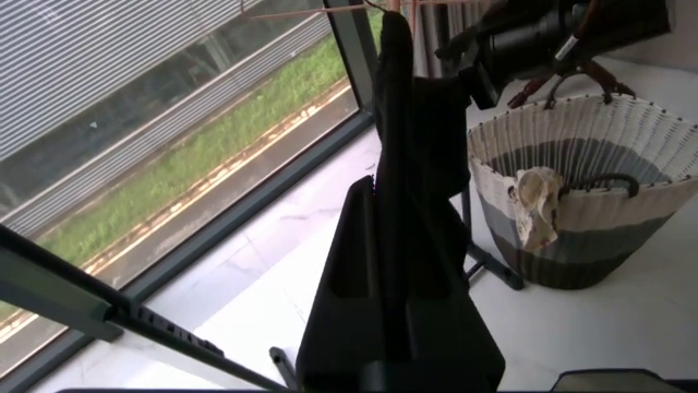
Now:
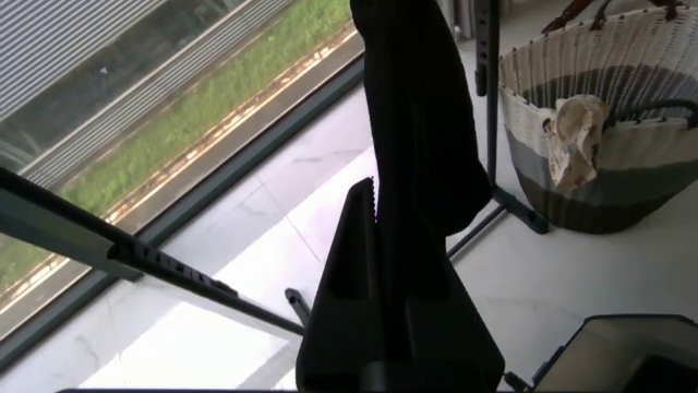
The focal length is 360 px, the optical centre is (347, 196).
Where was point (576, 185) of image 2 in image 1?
[542, 245]
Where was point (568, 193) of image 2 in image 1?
[537, 252]
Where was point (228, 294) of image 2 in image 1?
[214, 354]
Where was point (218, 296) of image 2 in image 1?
[205, 356]
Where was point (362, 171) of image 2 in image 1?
hidden
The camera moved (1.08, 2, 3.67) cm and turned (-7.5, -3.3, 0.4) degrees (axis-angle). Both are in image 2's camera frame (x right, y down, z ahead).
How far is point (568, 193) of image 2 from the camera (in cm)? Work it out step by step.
Same point in image 1: (537, 252)
Lens distortion: small
With the camera's turn undone = (537, 252) rotated by (7.5, 3.3, -0.4) degrees = (562, 204)
Parallax in y = 204 - 193 = 11 px
Pixels from centre = 204 - 196 = 8 px
Depth = (focal length * move down - pixels from centre * move ahead) / parallax = (360 * 2 - 8 * 3.67) / 11 = (720 - 29.36) / 11 = 690.64 / 11 = 62.8 cm
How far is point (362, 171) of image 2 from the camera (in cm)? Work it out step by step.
Same point in image 1: hidden, so can't triangulate
Depth: about 89.3 cm
